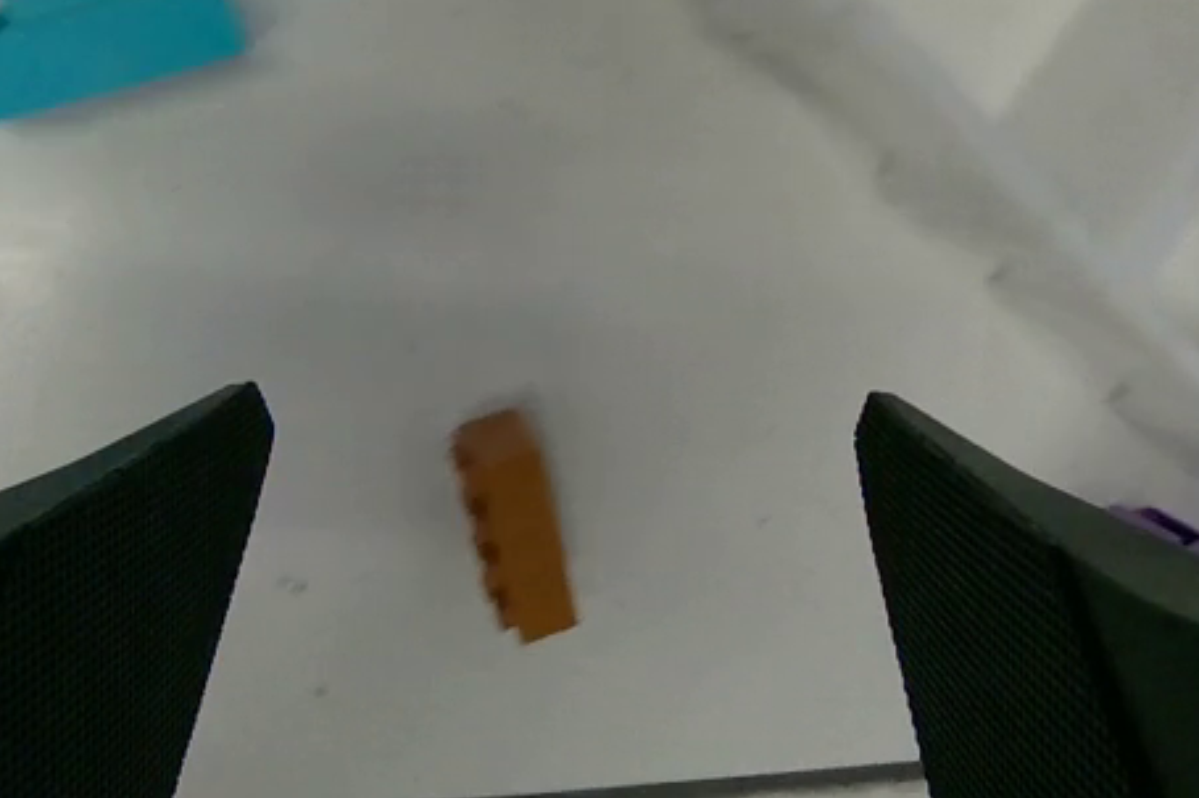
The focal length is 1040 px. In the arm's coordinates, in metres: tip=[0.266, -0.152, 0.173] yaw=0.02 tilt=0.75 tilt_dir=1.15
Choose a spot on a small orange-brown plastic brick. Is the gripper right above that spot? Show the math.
Small orange-brown plastic brick: pixel (512, 520)
Spot straight below the gripper: (377, 226)
Offset right in the image ≈ 0.031 m
Offset up in the image ≈ -0.086 m
Image right, in the arm's axes = (cos(yaw), sin(yaw)) = (cos(0.02), sin(0.02)) = (1.000, 0.020)
Image up, in the arm's axes = (-sin(yaw), cos(yaw)) = (-0.020, 1.000)
Move = offset right · image right + offset up · image up = 0.031 · (1.000, 0.020) + (-0.086) · (-0.020, 1.000) = (0.033, -0.085) m
Goal = tip + move = (0.266, -0.152) + (0.033, -0.085) = (0.299, -0.237) m
Length of the move = √(0.033² + (-0.085)²) = 0.091 m
Lined up (within 0.02 m)? 0.091 ≥ 0.02, so no
